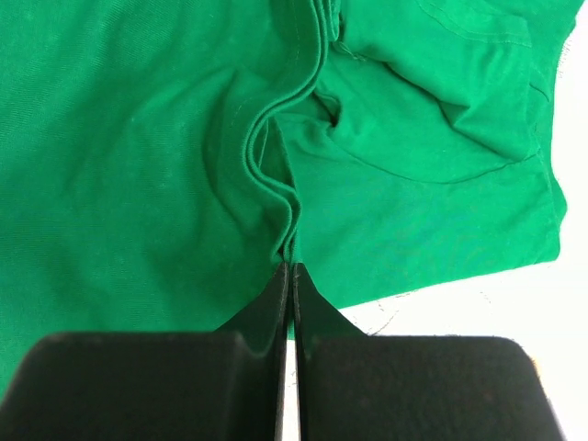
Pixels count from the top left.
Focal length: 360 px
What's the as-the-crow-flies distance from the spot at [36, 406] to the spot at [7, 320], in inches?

Just about 5.9 inches.

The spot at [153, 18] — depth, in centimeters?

Looks like 15.2 centimeters.

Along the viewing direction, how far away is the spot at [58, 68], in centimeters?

Looks like 14.0 centimeters.

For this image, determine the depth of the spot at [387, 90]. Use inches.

8.2 inches.

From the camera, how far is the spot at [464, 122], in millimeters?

The depth is 235 millimeters.

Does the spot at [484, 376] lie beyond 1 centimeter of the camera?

Yes

